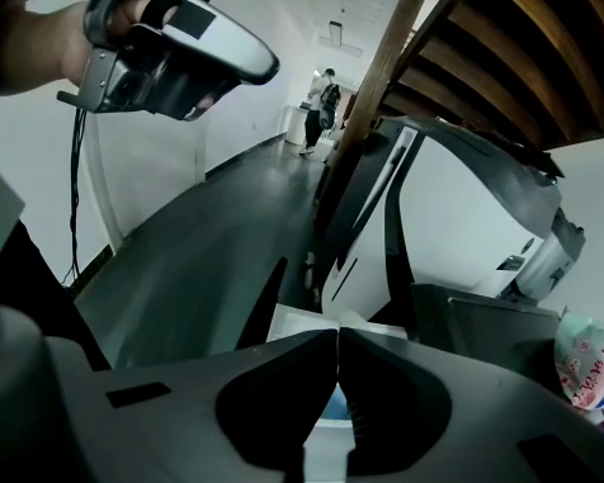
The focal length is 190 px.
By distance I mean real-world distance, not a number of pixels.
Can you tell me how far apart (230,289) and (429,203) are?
3.392ft

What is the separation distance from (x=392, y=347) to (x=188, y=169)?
1994mm

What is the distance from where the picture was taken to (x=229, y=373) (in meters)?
0.06

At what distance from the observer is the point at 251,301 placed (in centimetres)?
103.1

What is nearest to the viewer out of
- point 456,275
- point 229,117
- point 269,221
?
point 456,275

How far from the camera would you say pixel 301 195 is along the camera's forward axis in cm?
211.8

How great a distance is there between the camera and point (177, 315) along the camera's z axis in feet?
2.81

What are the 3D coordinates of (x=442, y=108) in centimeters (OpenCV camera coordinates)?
(97.2, -98.2, 96.6)

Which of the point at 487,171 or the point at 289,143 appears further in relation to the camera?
the point at 289,143

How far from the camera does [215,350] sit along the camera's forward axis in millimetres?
785

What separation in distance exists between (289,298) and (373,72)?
5.088ft

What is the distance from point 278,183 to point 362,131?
1219mm

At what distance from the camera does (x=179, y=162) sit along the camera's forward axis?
1.45 meters

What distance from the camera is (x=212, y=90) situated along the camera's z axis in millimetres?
126

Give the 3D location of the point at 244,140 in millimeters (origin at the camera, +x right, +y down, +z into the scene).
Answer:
(-833, -1382, 2458)

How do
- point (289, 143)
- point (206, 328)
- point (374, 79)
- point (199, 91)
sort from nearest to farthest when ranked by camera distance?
point (199, 91), point (206, 328), point (374, 79), point (289, 143)

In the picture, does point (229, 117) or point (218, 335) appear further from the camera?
point (229, 117)

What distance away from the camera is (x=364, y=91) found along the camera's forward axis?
1.05 meters

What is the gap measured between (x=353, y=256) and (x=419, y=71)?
1.27 meters

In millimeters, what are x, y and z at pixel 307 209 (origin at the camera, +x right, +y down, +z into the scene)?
(53, -319, 1912)

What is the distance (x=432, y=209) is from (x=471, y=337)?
305mm

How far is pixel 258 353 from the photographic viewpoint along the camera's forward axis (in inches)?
2.97

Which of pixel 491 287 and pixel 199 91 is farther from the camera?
pixel 491 287
